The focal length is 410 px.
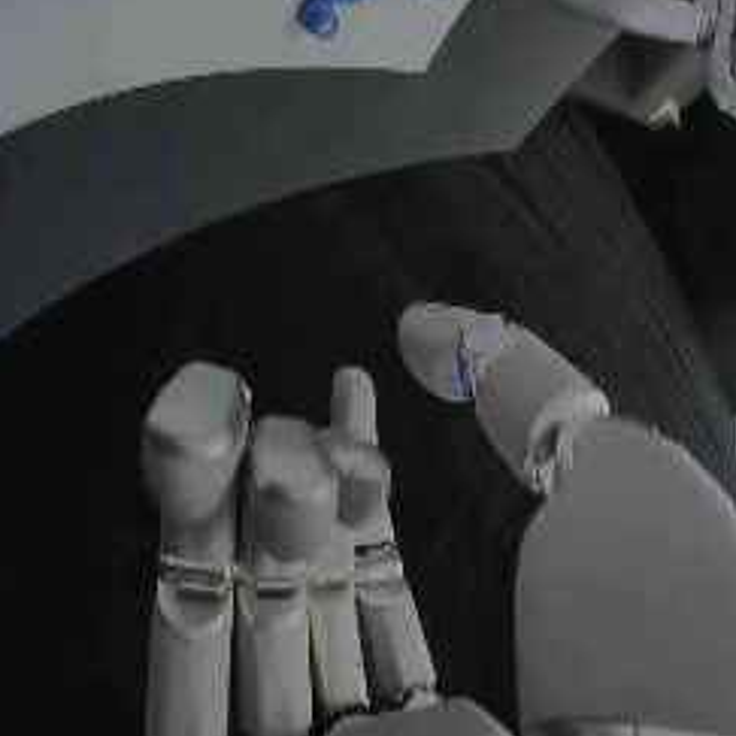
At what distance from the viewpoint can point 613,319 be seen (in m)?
1.572

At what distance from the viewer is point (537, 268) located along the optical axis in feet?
4.396

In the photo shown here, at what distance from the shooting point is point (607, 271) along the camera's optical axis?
5.463ft

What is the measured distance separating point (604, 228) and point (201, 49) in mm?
2043

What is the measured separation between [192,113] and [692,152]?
2931 mm

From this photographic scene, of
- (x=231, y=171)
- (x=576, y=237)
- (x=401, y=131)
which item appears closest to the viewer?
(x=231, y=171)

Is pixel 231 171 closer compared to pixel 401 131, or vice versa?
pixel 231 171

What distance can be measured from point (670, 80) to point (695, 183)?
4.636ft

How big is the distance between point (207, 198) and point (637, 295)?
6.935 ft

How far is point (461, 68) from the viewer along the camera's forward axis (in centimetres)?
40.5

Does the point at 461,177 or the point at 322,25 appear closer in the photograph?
the point at 322,25

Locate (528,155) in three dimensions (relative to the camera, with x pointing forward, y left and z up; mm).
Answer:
(1542, -627, 725)

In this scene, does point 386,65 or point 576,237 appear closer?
point 386,65

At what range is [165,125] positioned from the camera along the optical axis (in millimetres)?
229

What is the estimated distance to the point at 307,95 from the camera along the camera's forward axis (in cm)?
30.0

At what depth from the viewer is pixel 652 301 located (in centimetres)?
190.1

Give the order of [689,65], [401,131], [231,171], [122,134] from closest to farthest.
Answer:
[122,134]
[231,171]
[401,131]
[689,65]

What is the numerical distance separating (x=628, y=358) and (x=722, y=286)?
1.404m

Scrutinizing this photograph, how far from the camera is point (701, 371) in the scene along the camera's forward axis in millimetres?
2110

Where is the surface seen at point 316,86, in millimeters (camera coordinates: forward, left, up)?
(299, 44, 176)

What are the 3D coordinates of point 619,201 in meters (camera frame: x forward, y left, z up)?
(2.001, -1.381, 0.827)

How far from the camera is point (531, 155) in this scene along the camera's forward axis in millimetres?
1562

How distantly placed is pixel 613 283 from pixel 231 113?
6.105 ft
